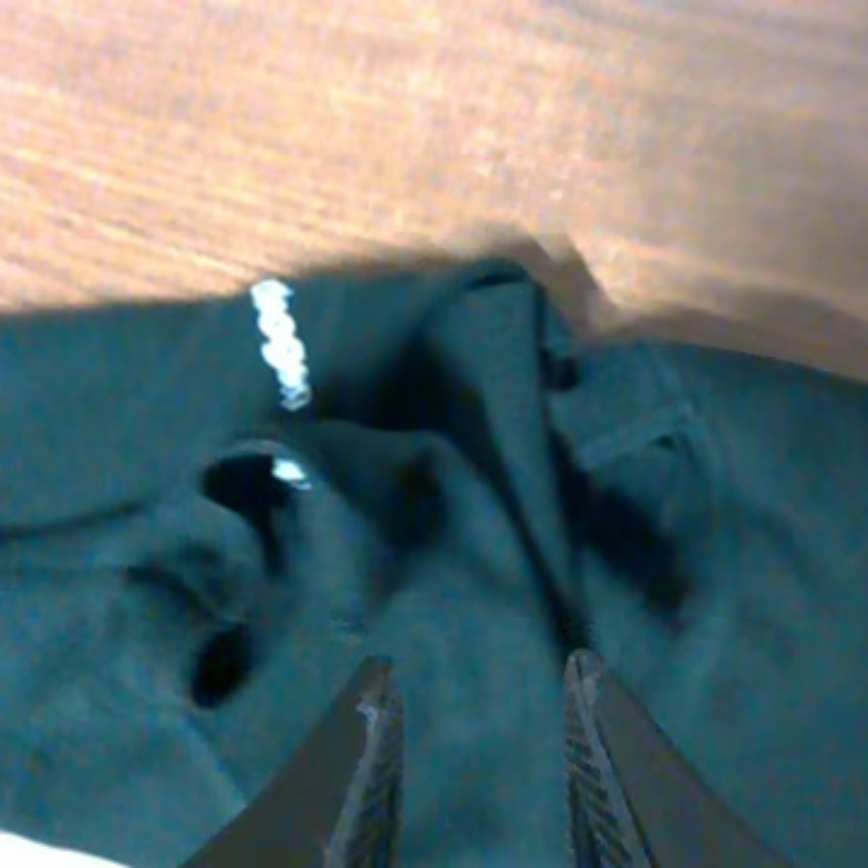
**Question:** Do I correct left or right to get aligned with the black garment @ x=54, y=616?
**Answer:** left

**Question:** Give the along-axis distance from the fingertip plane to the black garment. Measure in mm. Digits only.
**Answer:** 143

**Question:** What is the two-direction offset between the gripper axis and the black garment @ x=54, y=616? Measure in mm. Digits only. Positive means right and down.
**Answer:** -146, 97

